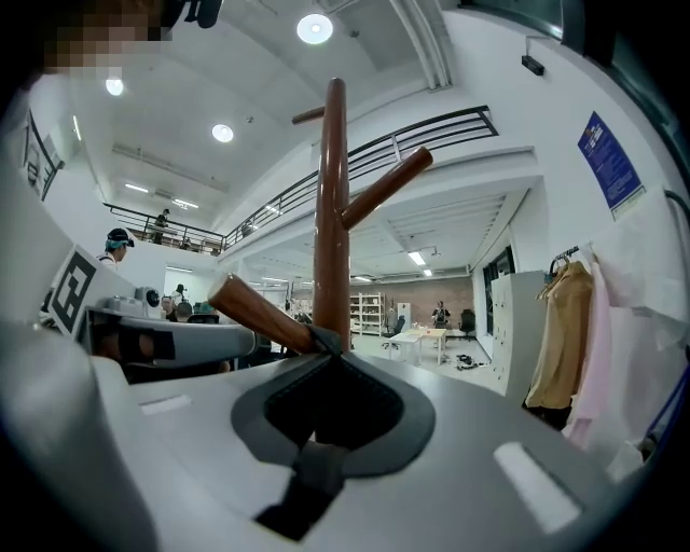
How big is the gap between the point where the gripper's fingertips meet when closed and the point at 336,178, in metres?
0.153

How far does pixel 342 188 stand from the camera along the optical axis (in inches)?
5.91

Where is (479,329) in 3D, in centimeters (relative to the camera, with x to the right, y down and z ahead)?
(485.4, 202.0, 468.5)

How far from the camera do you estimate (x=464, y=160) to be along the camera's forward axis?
1213mm

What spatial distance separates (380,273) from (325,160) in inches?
256.19

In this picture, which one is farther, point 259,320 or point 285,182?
point 285,182

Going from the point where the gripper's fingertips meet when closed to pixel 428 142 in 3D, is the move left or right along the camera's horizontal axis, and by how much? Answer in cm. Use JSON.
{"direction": "right", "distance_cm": 112.4}

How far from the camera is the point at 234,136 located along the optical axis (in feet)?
11.183

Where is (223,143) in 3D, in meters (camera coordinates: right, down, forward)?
(-3.706, -3.996, 3.552)

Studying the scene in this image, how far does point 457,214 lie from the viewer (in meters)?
2.237

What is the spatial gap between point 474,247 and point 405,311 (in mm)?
3490

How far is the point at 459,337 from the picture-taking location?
17.681 feet

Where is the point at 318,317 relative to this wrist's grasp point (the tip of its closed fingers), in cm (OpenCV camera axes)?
(-1.4, -1.6, 2.7)

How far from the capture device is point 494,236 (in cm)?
248.0

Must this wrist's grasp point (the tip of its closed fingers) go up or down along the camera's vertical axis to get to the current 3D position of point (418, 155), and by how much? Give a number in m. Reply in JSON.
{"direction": "up", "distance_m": 0.151}

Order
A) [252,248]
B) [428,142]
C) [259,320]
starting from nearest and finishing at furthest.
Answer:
[259,320] → [428,142] → [252,248]

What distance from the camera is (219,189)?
550.4 centimetres

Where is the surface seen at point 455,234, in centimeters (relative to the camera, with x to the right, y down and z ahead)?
(232.0, -80.2, 295.5)

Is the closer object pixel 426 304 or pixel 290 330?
pixel 290 330

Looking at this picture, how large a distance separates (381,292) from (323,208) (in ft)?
23.540

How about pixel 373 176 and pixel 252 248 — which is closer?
pixel 373 176

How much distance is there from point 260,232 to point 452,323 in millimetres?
6992

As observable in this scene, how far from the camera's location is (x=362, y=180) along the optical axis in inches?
72.62

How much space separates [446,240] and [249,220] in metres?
5.388

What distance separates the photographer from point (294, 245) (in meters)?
3.351

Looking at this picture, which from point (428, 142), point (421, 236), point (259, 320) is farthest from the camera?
point (421, 236)

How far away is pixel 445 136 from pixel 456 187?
982 millimetres
